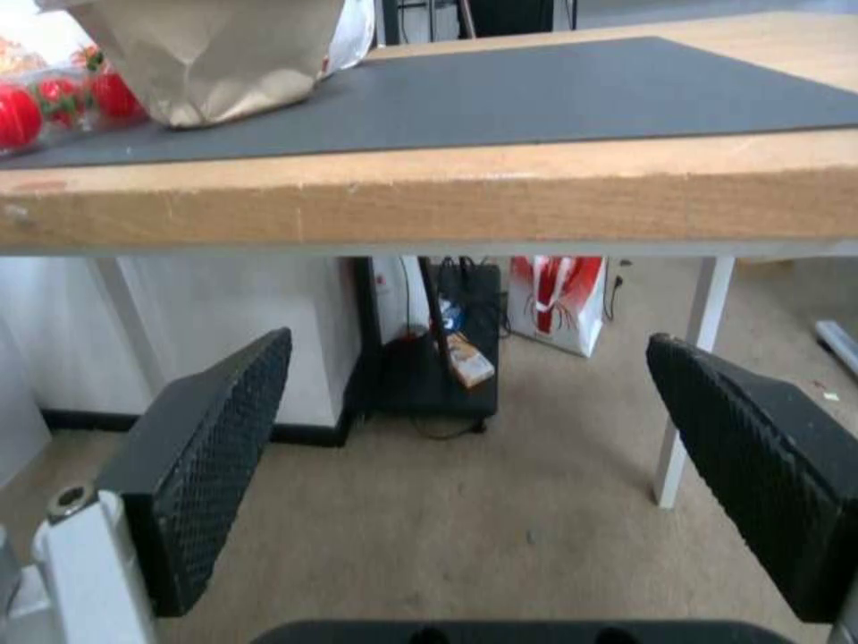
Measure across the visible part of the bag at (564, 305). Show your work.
Real span ≈ 29.4 cm
Edges: (507, 302), (602, 307)
Span in the image = sqrt((602 - 507)^2 + (307 - 302)^2) = 95 px
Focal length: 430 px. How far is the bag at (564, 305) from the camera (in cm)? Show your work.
Distance from the camera = focal length * real span / span in the image = 430 * 29.4 / 95 = 133.1 cm
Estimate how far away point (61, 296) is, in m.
1.10
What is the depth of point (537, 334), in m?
1.41
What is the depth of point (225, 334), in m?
1.06
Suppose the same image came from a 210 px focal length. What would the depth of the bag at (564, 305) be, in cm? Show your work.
Distance from the camera = focal length * real span / span in the image = 210 * 29.4 / 95 = 65.0 cm
